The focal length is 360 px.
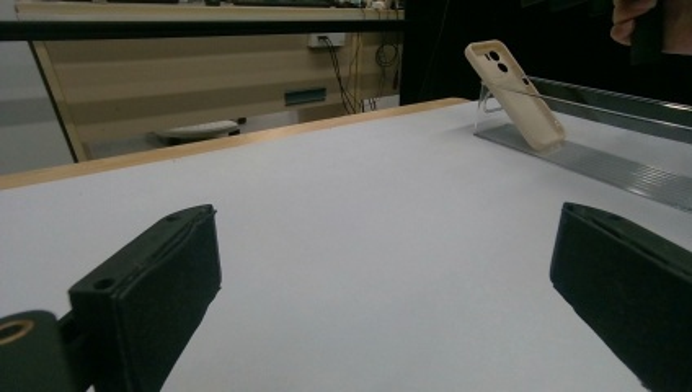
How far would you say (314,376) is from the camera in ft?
0.57

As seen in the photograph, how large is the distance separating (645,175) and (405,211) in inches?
10.71

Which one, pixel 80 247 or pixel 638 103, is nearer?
pixel 80 247

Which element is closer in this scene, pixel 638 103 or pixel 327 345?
pixel 327 345

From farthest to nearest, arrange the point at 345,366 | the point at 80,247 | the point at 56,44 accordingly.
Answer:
the point at 56,44, the point at 80,247, the point at 345,366

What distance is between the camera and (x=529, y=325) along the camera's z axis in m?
0.20

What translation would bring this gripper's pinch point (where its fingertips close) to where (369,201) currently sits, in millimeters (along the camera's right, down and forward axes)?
(11, -2, 214)

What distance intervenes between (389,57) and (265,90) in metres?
0.67

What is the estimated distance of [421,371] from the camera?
177 millimetres

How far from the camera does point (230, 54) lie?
1370 mm

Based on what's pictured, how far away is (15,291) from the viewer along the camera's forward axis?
0.715 ft

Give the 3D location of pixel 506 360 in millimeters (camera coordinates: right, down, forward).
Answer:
(84, 86, 184)

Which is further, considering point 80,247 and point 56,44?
point 56,44

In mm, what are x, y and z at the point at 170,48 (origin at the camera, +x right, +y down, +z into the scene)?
(-625, -524, 1248)

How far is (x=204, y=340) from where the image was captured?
19.0cm

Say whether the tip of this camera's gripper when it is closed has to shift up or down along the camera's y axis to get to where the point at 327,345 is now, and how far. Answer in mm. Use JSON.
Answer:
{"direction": "down", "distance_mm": 73}

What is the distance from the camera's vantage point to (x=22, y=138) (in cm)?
110.6

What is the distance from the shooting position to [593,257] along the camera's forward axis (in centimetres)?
7.9

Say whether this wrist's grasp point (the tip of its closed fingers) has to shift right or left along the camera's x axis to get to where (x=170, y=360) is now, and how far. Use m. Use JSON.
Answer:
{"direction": "left", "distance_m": 0.044}

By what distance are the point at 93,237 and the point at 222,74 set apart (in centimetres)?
126.4

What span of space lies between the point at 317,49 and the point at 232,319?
1528 millimetres

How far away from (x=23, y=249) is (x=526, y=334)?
341 mm

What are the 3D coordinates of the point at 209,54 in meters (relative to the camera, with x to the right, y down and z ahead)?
(-0.516, -0.532, 1.326)

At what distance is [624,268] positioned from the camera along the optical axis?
0.07 metres

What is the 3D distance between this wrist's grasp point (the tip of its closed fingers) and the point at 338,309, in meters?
0.12

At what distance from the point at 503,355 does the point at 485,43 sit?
0.43m

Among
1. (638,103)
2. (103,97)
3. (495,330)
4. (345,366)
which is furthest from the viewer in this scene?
(103,97)
